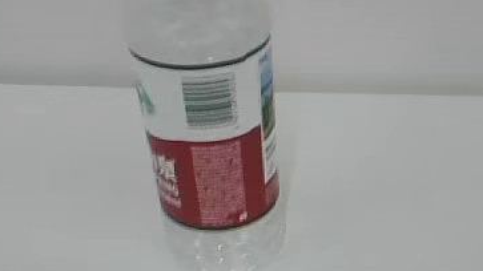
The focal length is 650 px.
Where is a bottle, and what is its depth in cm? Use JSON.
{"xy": [197, 13], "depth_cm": 26.8}
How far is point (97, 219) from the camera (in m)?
0.390
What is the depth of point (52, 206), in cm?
40.3
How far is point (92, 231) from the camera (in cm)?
38.2
